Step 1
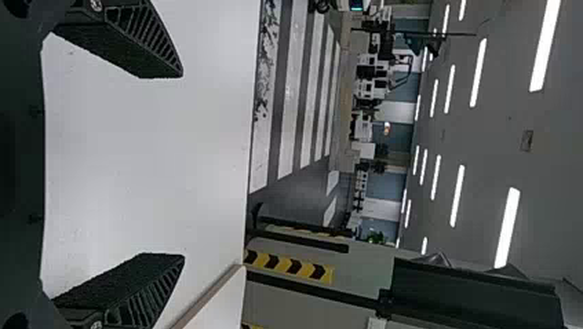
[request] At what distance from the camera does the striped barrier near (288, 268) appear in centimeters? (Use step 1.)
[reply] Approx. 237 cm.
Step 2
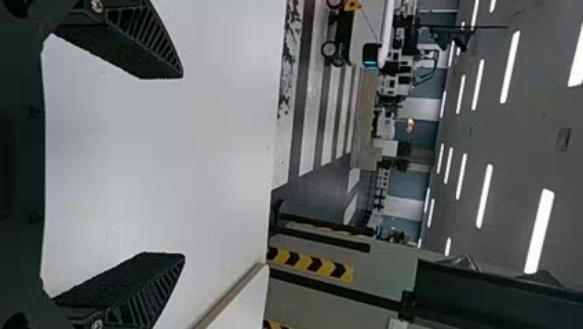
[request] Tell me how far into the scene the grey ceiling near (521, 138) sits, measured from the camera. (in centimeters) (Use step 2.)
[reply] Approx. 436 cm.
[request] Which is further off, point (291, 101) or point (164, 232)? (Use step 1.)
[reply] Point (291, 101).
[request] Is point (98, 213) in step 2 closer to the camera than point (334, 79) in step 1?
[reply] Yes.
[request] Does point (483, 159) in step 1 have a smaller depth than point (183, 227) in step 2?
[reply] No.
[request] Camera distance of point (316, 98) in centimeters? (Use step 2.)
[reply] Approx. 345 cm.
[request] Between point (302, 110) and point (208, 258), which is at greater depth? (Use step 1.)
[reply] Point (302, 110).
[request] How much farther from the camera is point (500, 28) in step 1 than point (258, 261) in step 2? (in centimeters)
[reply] 422 cm.
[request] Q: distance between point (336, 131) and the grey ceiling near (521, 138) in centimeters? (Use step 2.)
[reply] Approx. 273 cm.
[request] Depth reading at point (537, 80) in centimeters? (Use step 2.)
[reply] Approx. 410 cm.
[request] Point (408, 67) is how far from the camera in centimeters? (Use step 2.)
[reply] Approx. 877 cm.
